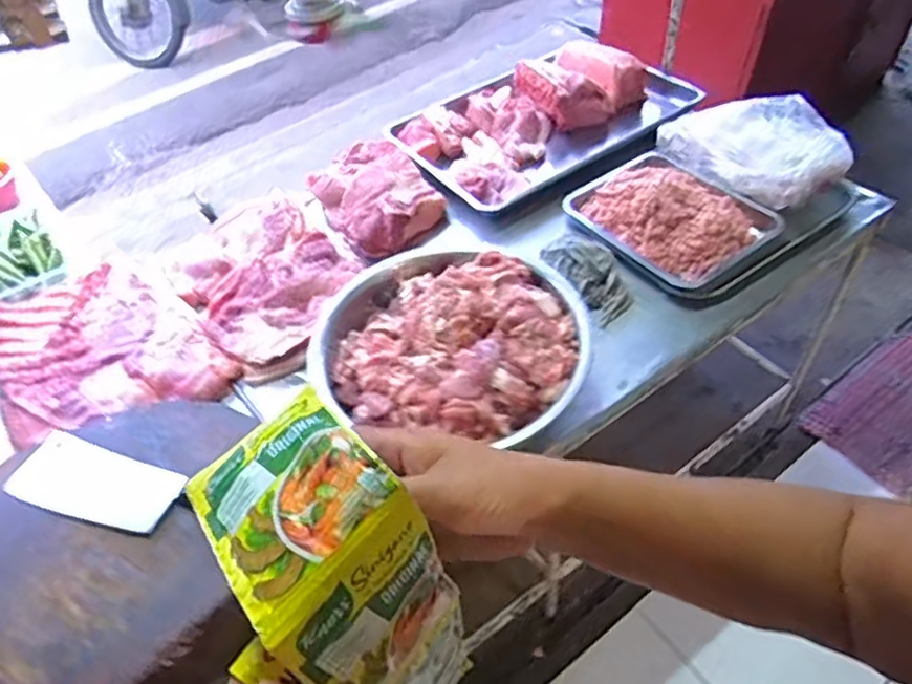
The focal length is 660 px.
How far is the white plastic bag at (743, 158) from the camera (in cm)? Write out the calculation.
Endpoints: (657, 134), (853, 161)
Physical span: about 34.8 cm
Span in the image = sqrt((853 - 657)^2 + (161 - 134)^2) = 198 px
Distance = focal length * physical span / span in the image = 660 * 34.8 / 198 = 116.0 cm
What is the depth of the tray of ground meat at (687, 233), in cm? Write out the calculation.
Endpoints: (564, 200), (783, 228)
Physical span: about 38.0 cm
Span in the image = sqrt((783 - 564)^2 + (228 - 200)^2) = 221 px
Distance = focal length * physical span / span in the image = 660 * 38.0 / 221 = 113.5 cm
